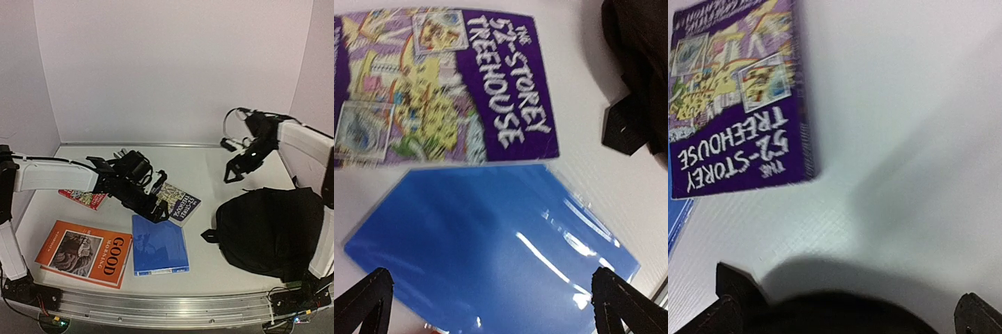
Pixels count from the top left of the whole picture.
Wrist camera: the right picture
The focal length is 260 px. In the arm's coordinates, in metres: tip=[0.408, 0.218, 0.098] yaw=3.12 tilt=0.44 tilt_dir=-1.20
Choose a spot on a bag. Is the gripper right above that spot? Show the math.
Bag: pixel (841, 332)
Where the gripper would land: (877, 239)
Offset right in the image ≈ -0.021 m
Offset up in the image ≈ -0.060 m
Image right, in the arm's axes = (cos(yaw), sin(yaw)) = (cos(3.12), sin(3.12)) = (-1.000, 0.022)
Image up, in the arm's axes = (-sin(yaw), cos(yaw)) = (-0.022, -1.000)
Move = offset right × image right + offset up × image up = -0.021 × (-1.000, 0.022) + (-0.060) × (-0.022, -1.000) = (0.022, 0.060) m
New position = tip + move = (0.408, 0.218) + (0.022, 0.060) = (0.430, 0.278) m
Length of the move = √(0.022² + 0.060²) = 0.064 m
Lined up (within 0.02 m)? 0.064 ≥ 0.02, so no
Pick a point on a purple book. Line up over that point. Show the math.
Purple book: pixel (736, 105)
Where the gripper would land: (877, 239)
Offset right in the image ≈ -0.110 m
Offset up in the image ≈ 0.108 m
Image right, in the arm's axes = (cos(yaw), sin(yaw)) = (cos(3.12), sin(3.12)) = (-1.000, 0.022)
Image up, in the arm's axes = (-sin(yaw), cos(yaw)) = (-0.022, -1.000)
Move = offset right × image right + offset up × image up = -0.110 × (-1.000, 0.022) + 0.108 × (-0.022, -1.000) = (0.108, -0.110) m
New position = tip + move = (0.408, 0.218) + (0.108, -0.110) = (0.516, 0.108) m
Length of the move = √(0.108² + (-0.110)²) = 0.154 m
Lined up before the move (within 0.02 m)? 0.154 ≥ 0.02, so no
